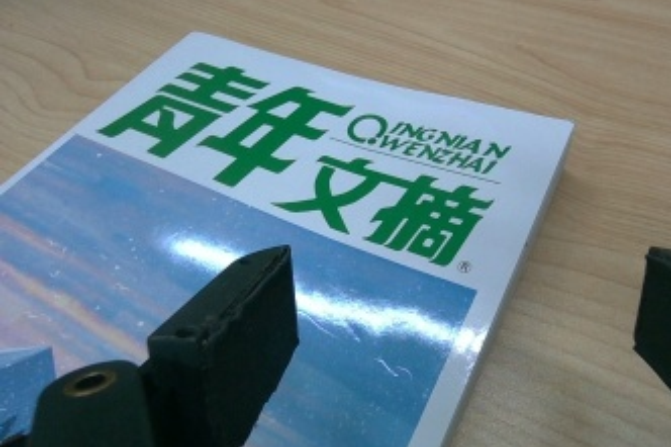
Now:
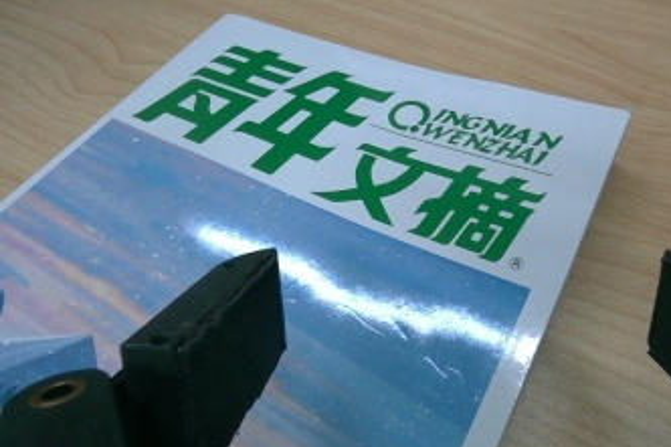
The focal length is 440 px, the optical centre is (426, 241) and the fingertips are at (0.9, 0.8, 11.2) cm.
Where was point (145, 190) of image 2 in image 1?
[108, 204]
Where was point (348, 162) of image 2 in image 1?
[308, 174]
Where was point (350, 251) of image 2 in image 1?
[308, 259]
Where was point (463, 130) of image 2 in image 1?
[418, 142]
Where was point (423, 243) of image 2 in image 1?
[377, 249]
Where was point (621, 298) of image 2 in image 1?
[568, 298]
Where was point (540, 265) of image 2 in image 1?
[487, 268]
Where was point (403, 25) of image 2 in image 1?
[366, 41]
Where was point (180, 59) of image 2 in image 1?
[146, 75]
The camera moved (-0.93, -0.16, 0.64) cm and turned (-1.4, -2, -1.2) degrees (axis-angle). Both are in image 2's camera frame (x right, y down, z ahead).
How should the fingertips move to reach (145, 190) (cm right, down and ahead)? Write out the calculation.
Match in image 1: (108, 204)
Lens distortion: small
With the camera's turn undone = (108, 204) rotated by (1.4, 2, 1.2) degrees = (131, 188)
Parallax in x = 131 − 145 = -14 px
Pixels from centre = 131 − 426 = -295 px
Depth = (focal length × move right − pixels from centre × move ahead) / parallax = (440 × (-0.93) − (-295) × 0.64) / (-14) = (-409.2 − (-188.8)) / (-14) = -220.4 / (-14) = 15.7 cm
Right of the camera = (x − centre x) × depth / focal length = (145 − 426) × 15.7 / 440 = -10.0 cm
Down from the camera = (y − centre y) × depth / focal length = (190 − 241) × 15.7 / 440 = -1.8 cm
Offset = (right, down, depth) − fingertips = (-10.0, -1.8, 15.7) − (0.9, 0.8, 11.2) = (-10.9, -2.6, 4.5) cm
Is that point where the fingertips would close? no
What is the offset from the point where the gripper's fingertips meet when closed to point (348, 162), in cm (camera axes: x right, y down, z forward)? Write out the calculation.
Match in image 1: (308, 174)
Lens distortion: small
With the camera's turn undone = (308, 174) rotated by (1.4, 2, 1.2) degrees = (325, 161)
Parallax in x = 325 − 348 = -23 px
Pixels from centre = 325 − 426 = -101 px
Depth = (focal length × move right − pixels from centre × move ahead) / parallax = (440 × (-0.93) − (-101) × 0.64) / (-23) = (-409.2 − (-64.64)) / (-23) = -344.56 / (-23) = 15.0 cm
Right of the camera = (x − centre x) × depth / focal length = (348 − 426) × 15.0 / 440 = -2.7 cm
Down from the camera = (y − centre y) × depth / focal length = (162 − 241) × 15.0 / 440 = -2.7 cm
Offset = (right, down, depth) − fingertips = (-2.7, -2.7, 15.0) − (0.9, 0.8, 11.2) = (-3.6, -3.5, 3.8) cm
Is that point where the fingertips would close? no
